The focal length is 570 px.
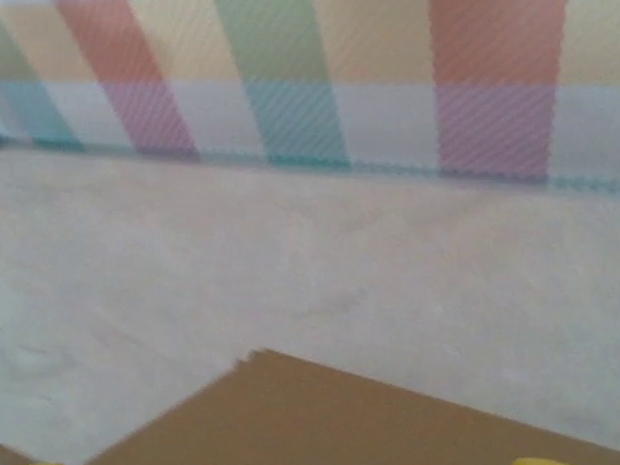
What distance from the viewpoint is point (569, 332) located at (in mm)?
379

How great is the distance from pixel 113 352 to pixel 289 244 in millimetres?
170

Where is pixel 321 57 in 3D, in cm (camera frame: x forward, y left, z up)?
(47.7, -0.9, 14.2)

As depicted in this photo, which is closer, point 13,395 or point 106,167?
point 13,395

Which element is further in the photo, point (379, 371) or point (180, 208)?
point (180, 208)

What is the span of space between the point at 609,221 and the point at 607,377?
0.421ft

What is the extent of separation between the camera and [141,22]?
20.35 inches

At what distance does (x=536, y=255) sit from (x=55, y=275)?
421mm

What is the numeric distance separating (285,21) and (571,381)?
334 mm

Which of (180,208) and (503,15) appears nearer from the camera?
(503,15)

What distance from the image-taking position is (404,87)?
1.545 ft

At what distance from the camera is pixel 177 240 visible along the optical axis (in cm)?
52.2

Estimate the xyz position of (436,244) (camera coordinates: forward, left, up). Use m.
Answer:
(0.452, -0.098, -0.010)

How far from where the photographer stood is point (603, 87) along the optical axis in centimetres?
41.2

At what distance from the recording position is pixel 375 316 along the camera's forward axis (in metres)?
0.420

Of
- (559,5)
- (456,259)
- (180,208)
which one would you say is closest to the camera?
(559,5)

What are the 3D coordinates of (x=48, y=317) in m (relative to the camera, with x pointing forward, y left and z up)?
(0.494, 0.234, -0.076)

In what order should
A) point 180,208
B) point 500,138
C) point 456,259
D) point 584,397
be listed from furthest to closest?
point 180,208
point 500,138
point 456,259
point 584,397

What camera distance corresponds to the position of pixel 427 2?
16.24 inches

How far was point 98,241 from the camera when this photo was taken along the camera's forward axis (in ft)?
1.793

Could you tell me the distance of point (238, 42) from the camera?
49.6cm

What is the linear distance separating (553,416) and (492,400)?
3.6cm

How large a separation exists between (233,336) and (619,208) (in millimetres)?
305
